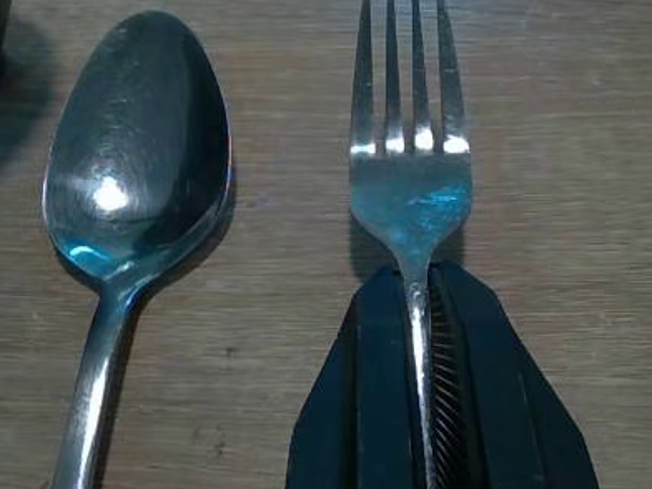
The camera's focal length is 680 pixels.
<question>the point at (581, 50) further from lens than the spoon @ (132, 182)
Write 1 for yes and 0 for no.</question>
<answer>1</answer>
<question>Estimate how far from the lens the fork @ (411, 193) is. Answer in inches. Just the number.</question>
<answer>4.4</answer>
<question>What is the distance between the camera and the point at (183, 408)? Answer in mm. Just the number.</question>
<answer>114</answer>
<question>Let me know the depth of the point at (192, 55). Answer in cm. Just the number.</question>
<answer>14.4</answer>
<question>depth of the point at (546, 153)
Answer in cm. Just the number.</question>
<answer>14.2</answer>
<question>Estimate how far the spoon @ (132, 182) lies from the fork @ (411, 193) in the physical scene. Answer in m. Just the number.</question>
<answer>0.053</answer>
